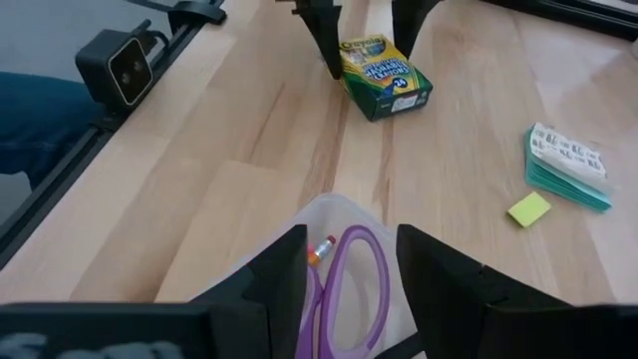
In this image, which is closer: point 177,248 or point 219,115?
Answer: point 177,248
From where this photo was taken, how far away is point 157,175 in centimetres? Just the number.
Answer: 24.5
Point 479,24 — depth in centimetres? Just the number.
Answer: 48.5
